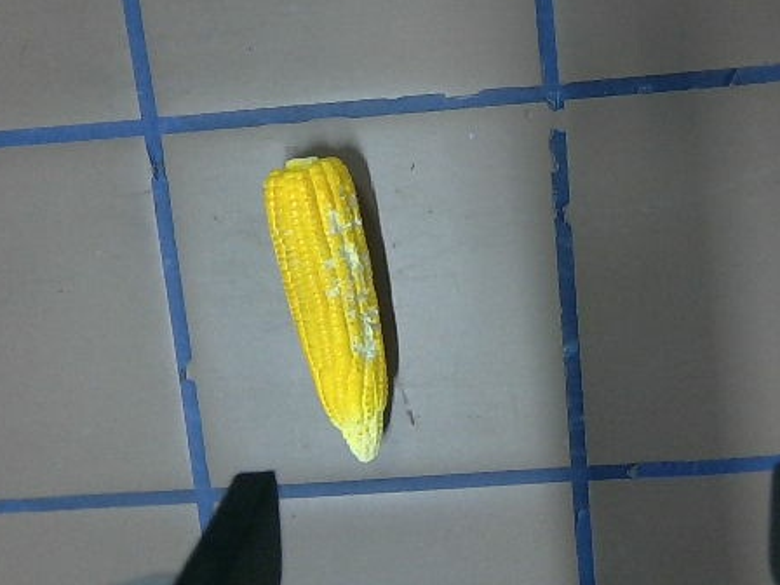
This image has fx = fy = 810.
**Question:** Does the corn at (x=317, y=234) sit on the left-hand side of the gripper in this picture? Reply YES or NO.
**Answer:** YES.

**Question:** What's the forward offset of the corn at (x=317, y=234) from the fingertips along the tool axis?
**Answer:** About 0.279 meters.

